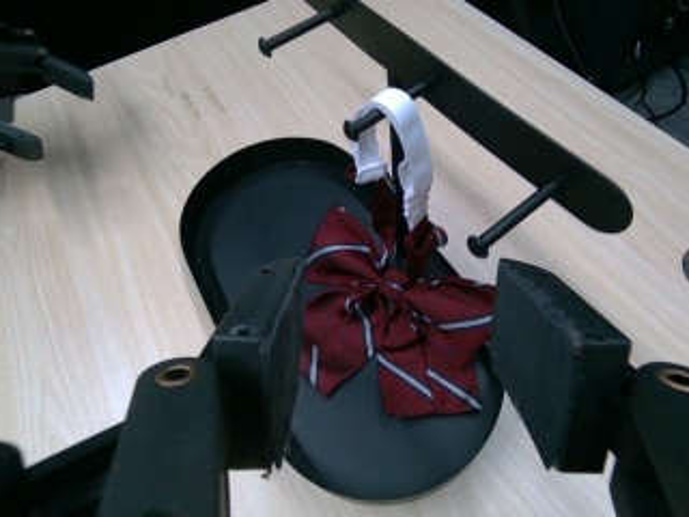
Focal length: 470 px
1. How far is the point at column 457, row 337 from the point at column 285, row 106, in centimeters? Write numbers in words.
Thirty centimetres.
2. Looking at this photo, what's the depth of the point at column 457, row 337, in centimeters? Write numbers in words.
Twenty-eight centimetres.
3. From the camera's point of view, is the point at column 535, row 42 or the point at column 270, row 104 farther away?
The point at column 535, row 42.
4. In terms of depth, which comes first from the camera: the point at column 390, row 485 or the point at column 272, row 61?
The point at column 390, row 485.
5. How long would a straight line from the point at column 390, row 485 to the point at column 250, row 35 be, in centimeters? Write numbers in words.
Fifty centimetres.
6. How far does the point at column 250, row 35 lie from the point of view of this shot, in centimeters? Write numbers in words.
Fifty-five centimetres.
